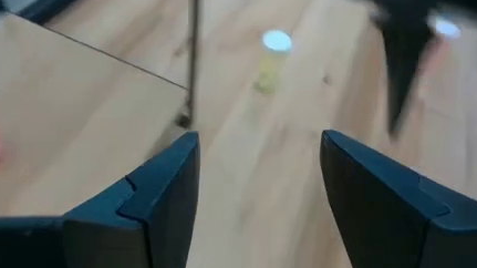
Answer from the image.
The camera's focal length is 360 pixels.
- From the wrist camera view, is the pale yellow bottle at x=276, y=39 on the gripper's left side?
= No.
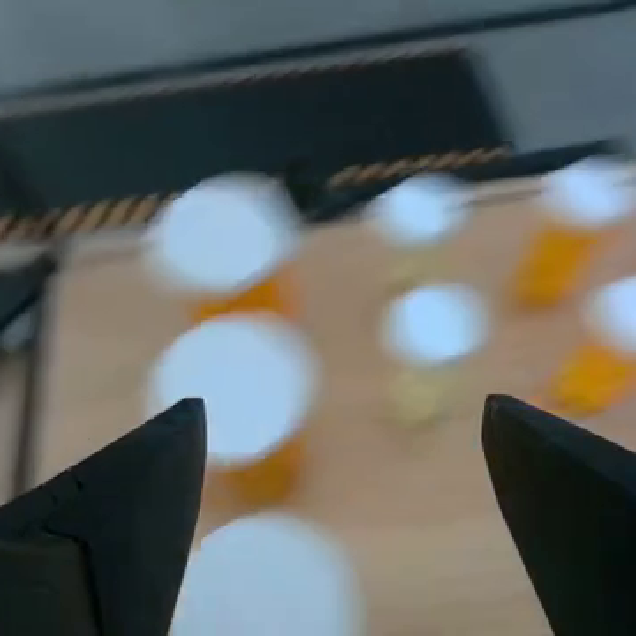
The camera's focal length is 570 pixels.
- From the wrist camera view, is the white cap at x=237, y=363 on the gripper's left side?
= Yes.
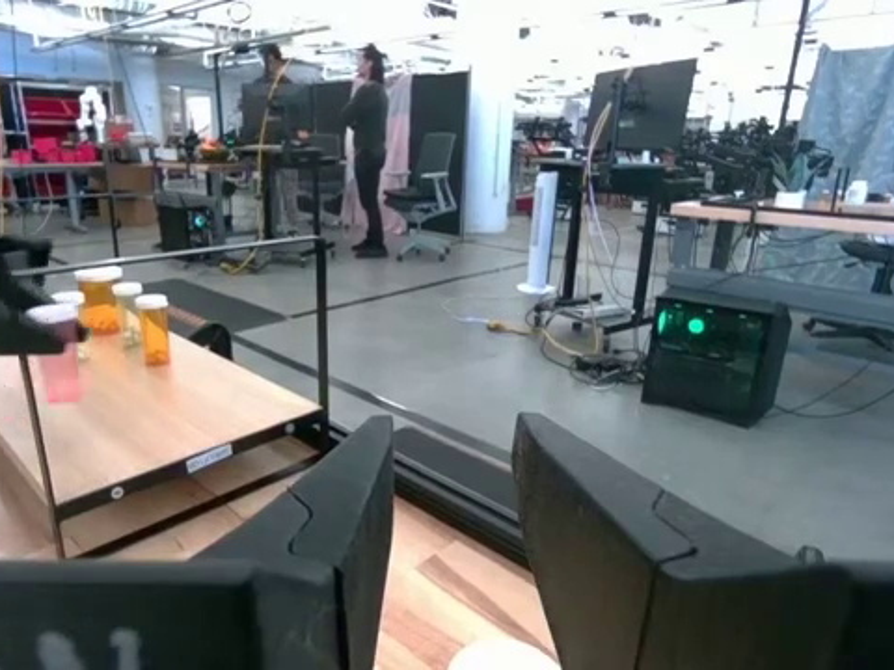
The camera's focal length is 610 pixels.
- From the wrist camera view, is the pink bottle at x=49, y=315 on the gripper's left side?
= Yes.
